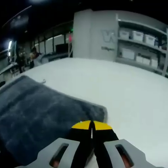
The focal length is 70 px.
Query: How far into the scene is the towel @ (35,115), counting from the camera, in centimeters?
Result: Approximately 16.6 centimetres.
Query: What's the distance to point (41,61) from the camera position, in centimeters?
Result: 211.5 centimetres or so.
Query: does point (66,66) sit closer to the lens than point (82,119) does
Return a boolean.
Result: false
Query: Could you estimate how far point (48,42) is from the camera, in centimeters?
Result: About 369.7 centimetres.
